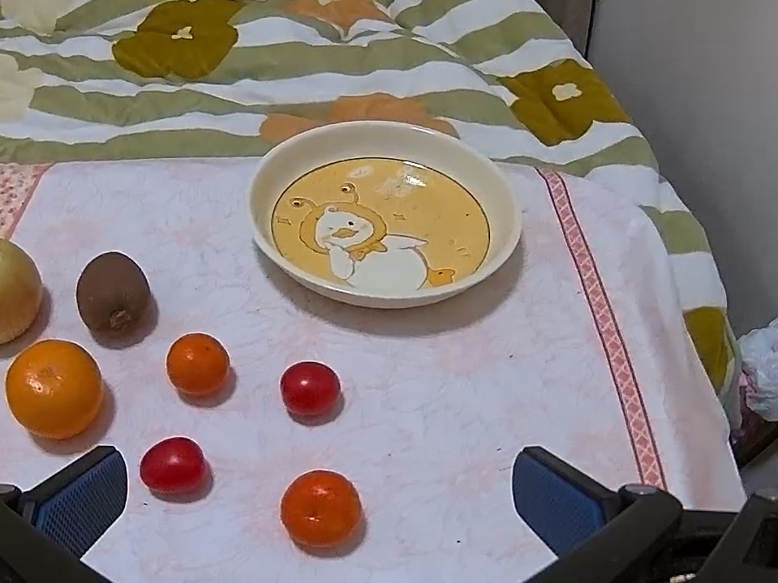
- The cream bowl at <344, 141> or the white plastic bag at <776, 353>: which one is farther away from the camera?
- the white plastic bag
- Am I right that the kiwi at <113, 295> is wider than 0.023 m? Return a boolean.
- true
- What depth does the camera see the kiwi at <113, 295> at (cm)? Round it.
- 36 cm
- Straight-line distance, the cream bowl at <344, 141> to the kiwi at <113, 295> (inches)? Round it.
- 9 in
